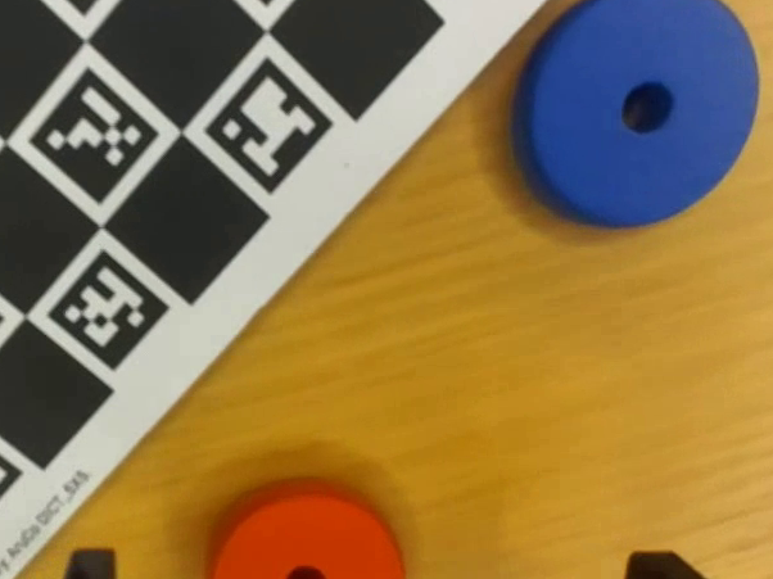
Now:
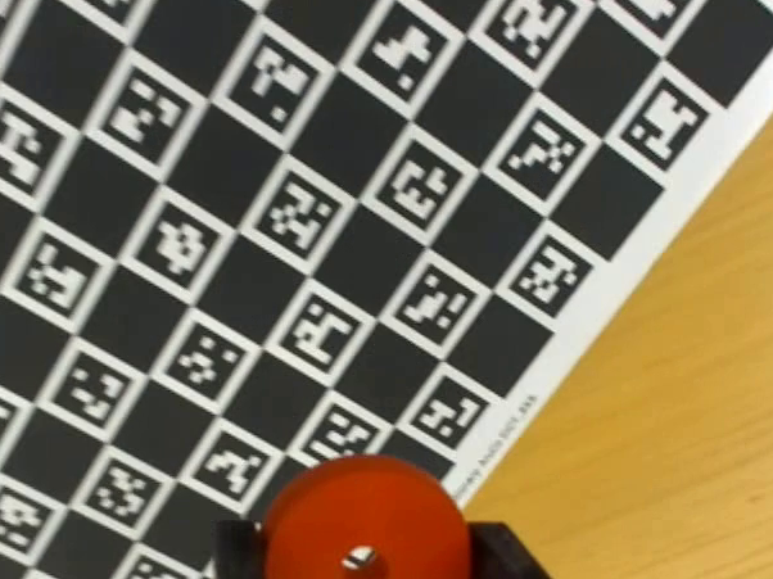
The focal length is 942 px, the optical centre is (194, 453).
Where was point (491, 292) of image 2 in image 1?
[23, 317]
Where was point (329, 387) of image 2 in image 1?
out of view
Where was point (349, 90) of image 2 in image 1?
out of view
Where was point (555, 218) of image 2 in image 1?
[114, 230]
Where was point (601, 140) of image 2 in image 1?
[179, 131]
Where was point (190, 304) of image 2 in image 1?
out of view
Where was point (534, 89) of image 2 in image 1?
[83, 40]
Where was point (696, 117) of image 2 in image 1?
[314, 124]
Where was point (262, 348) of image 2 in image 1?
out of view
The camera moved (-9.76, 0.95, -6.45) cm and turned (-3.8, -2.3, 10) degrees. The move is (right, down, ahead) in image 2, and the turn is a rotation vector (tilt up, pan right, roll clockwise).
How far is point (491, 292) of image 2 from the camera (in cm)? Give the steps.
Same point in image 1: (23, 317)
Lens distortion: small
Without the rotation = (23, 317) rotated by (3.8, 2.3, -10) degrees = (34, 283)
Parallax in x = 34 − 491 = -457 px
Pixels from centre = 34 − 194 = -160 px
Depth = (focal length × move right − pixels from centre × move ahead) ÷ parallax = (942 × (-9.76) − (-160) × (-6.45)) ÷ (-457) = (-9193.92 − 1032) ÷ (-457) = -10225.92 ÷ (-457) = 22.4 cm
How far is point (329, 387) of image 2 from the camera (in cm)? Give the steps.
Same point in image 1: out of view, so can't triangulate
Depth ≈ 23.1 cm
